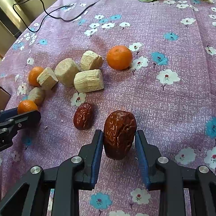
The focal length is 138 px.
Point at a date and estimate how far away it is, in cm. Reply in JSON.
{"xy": [119, 134], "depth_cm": 11.0}
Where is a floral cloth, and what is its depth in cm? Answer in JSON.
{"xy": [198, 78], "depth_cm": 14.4}
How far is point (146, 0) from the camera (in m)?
0.254
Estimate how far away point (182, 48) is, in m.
0.169
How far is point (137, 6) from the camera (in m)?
0.250
